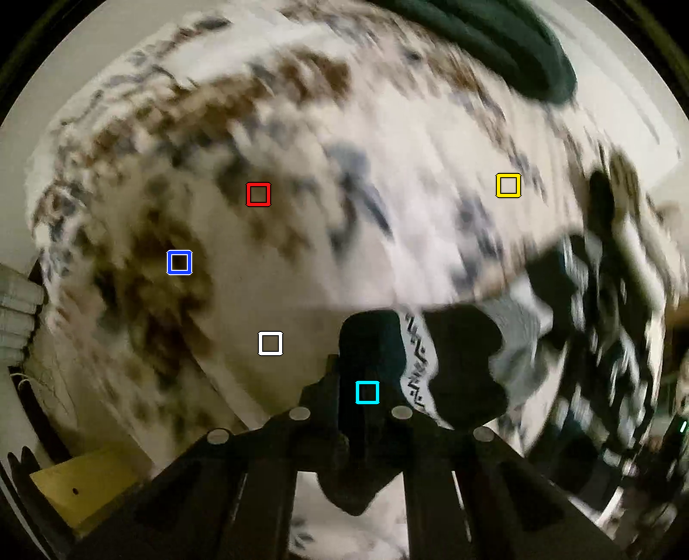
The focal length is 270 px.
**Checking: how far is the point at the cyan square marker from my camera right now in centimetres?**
9.0

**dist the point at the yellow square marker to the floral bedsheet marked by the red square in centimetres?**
26.0

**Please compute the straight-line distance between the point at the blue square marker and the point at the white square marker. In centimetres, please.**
8.5

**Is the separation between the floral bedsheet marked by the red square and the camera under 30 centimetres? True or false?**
True.

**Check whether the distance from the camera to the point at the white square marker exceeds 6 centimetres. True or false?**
True.

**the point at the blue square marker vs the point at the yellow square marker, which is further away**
point at the yellow square marker

